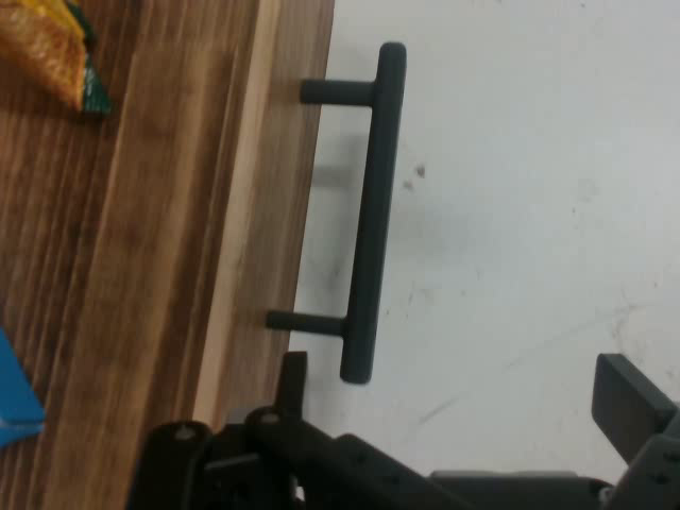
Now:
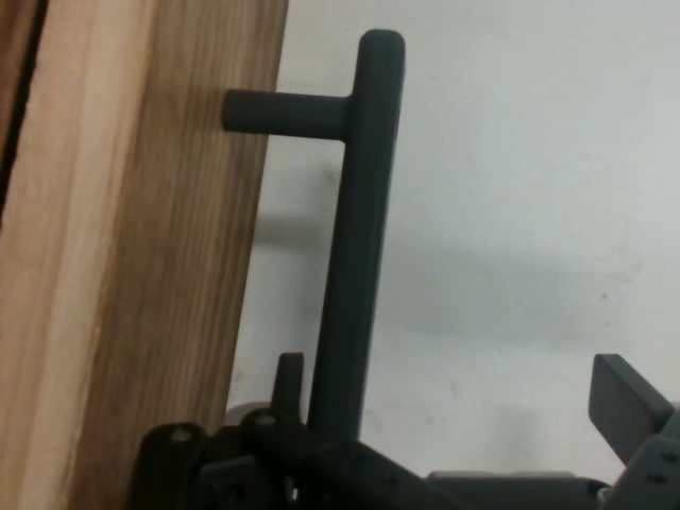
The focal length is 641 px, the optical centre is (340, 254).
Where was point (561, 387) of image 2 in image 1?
[547, 267]
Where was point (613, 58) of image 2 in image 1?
[576, 61]
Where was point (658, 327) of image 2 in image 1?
[608, 228]
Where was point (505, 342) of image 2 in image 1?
[510, 241]
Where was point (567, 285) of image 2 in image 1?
[550, 204]
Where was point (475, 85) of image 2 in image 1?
[487, 80]
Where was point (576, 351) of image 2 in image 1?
[556, 245]
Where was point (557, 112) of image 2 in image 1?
[541, 95]
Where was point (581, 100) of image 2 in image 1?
[556, 87]
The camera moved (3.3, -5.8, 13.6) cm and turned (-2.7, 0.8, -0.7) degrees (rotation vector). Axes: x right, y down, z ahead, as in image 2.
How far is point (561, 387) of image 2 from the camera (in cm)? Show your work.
Same point in image 1: (547, 267)
Lens distortion: small
With the camera's turn undone = (547, 267) rotated by (2.7, -0.8, 0.7) degrees = (537, 239)
Parallax in y = 239 - 387 = -148 px
Pixels from centre = 239 - 254 = -15 px
Depth = (focal length * move down - pixels from centre * move ahead) / parallax = (641 * (-5.8) - (-15) * 13.6) / (-148) = (-3717.8 - (-204)) / (-148) = -3513.8 / (-148) = 23.7 cm
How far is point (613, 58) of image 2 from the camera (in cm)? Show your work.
Same point in image 1: (576, 61)
Lens distortion: small
With the camera's turn undone = (576, 61) rotated by (2.7, -0.8, 0.7) degrees = (572, 32)
Parallax in x = 572 - 613 = -41 px
Pixels from centre = 572 - 340 = 232 px
Depth = (focal length * move right - pixels from centre * move ahead) / parallax = (641 * 3.3 - 232 * 13.6) / (-41) = (2115.3 - 3155.2) / (-41) = -1039.9 / (-41) = 25.4 cm
